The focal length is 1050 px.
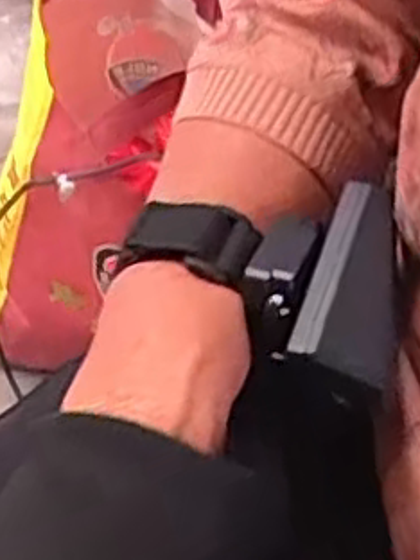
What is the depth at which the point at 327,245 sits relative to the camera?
0.328m

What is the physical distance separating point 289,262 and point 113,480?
3.37 inches

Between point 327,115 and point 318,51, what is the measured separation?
2.4 centimetres

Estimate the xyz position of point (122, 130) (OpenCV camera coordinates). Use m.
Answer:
(-0.057, -0.098, 0.684)

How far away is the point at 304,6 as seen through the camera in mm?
379

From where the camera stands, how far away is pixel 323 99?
369mm

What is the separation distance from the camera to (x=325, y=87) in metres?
0.368

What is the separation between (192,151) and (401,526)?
142 millimetres

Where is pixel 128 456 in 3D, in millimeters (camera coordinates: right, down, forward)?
(-22, 47, 288)

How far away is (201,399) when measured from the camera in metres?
0.310

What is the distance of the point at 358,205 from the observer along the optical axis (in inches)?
13.24

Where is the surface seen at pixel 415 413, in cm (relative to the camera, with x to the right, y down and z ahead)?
(6.4, 4.1, 34.1)

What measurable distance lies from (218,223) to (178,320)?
37 millimetres

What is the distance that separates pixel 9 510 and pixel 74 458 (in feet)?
0.072

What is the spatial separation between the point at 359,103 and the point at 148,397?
13.8cm

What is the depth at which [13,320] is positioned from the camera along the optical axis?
2.864ft

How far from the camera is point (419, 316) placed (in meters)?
0.339

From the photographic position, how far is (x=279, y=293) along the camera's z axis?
32.3cm
